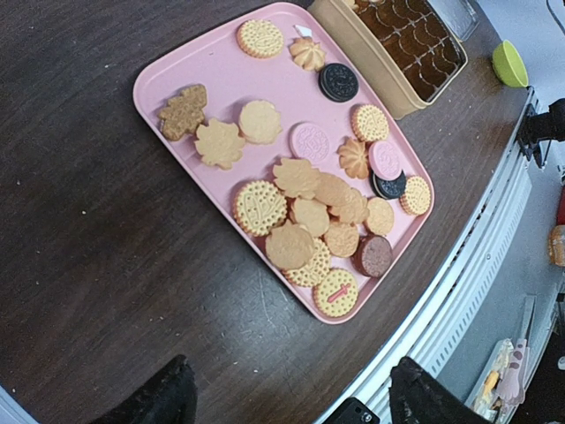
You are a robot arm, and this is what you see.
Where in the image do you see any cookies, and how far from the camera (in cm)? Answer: 309,212, 26.3 cm
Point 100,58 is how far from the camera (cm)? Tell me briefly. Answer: 20.8 cm.
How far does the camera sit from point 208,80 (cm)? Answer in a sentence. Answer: That's 24.7 cm.
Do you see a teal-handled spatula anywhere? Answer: Nope.
